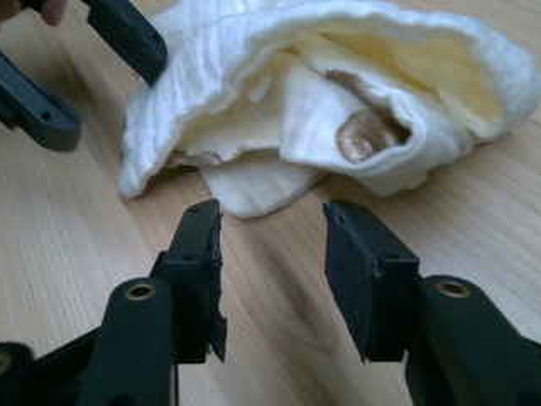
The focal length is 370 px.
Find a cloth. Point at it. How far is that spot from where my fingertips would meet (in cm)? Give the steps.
Where the fingertips would meet: at (271, 224), depth ≈ 11.2 cm
Cloth: at (325, 93), depth ≈ 13.4 cm
Ahead = object depth − fingertip depth = 13.4 − 11.2 = 2.2 cm
Right of the fingertips ≈ 2.1 cm
Down from the fingertips ≈ -4.6 cm
Total distance = √(ahead² + right² + down²) = √(2.2² + 2.1² + (-4.6)²) = 5.5 cm
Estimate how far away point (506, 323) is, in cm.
5.7
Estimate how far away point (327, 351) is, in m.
0.115
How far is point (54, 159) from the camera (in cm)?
18.5
